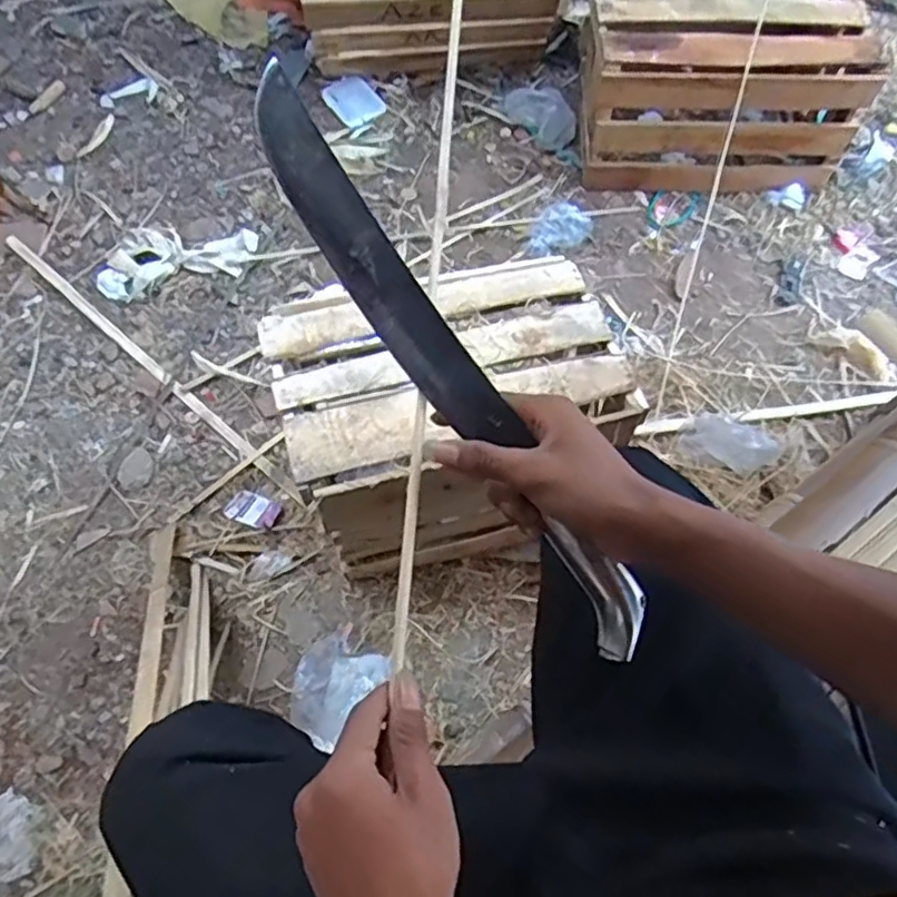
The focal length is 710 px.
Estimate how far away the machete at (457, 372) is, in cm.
43.1
